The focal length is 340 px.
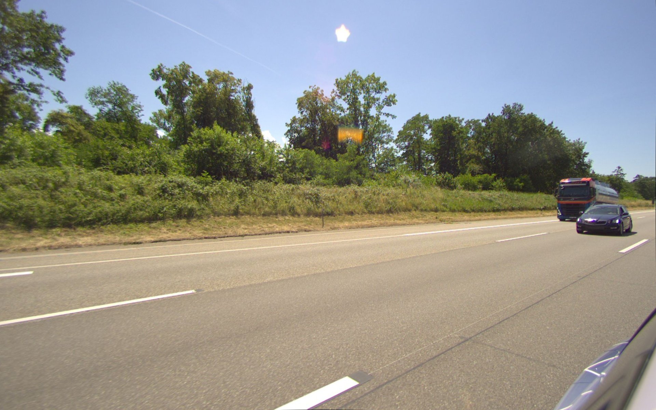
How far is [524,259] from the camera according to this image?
8.73m

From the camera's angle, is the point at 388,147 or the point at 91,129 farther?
the point at 388,147

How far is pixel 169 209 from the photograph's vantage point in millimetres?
14846

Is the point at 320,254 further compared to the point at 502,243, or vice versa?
the point at 502,243

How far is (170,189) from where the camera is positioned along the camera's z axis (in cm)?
1573

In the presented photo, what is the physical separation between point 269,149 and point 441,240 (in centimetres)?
1384

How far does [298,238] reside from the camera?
1373cm

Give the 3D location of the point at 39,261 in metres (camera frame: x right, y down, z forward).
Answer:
(-7.12, 1.47, 8.49)

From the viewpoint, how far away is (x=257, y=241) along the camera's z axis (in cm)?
1271

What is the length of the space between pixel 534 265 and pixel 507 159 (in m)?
70.5

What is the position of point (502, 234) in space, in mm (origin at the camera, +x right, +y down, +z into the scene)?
(7981, 1459, 15155)

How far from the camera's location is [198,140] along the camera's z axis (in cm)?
2015

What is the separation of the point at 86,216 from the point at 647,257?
17978 mm

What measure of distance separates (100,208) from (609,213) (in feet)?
75.0

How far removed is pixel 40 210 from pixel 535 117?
7493 centimetres

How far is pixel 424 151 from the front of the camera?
75852 millimetres

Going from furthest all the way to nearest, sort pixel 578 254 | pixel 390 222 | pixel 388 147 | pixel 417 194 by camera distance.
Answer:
pixel 388 147, pixel 417 194, pixel 390 222, pixel 578 254

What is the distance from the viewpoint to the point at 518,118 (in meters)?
64.6

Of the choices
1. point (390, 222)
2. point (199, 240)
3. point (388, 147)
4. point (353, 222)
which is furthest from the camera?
point (388, 147)

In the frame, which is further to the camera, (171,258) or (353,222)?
(353,222)

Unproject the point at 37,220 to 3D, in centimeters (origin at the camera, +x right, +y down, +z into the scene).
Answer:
(-999, 65, 1183)

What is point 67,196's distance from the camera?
13.1m

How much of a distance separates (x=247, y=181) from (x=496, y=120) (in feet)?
202
